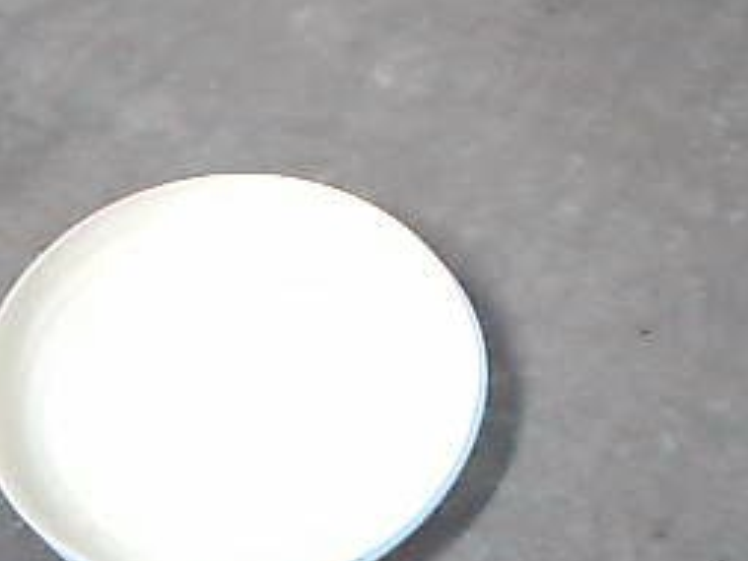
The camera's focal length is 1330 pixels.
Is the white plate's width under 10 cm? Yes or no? no
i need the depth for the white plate around 55 cm
